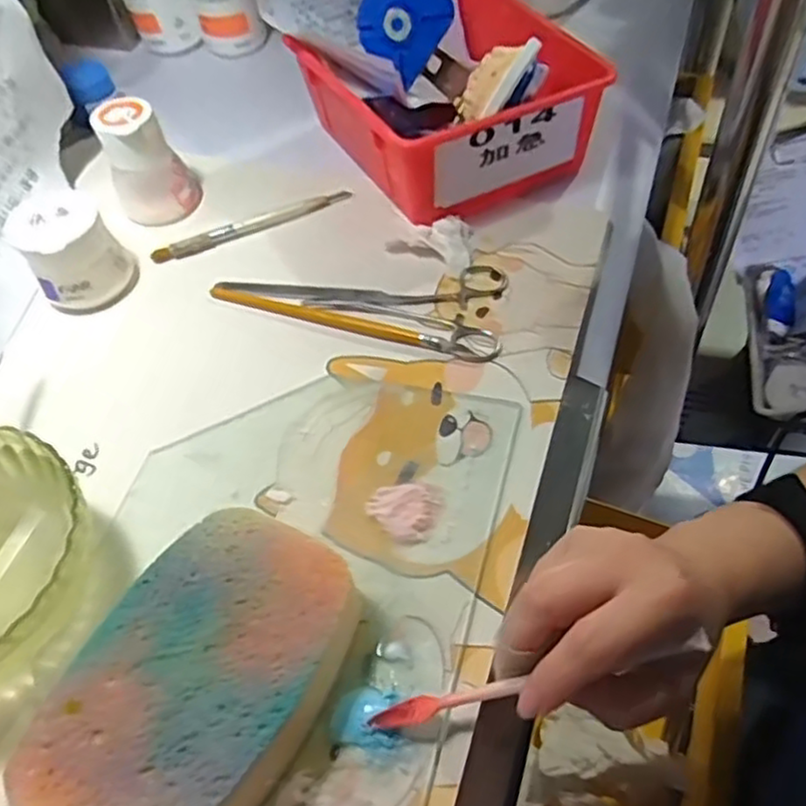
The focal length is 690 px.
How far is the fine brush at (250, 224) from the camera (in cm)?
45.5
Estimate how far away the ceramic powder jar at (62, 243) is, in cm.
41.1
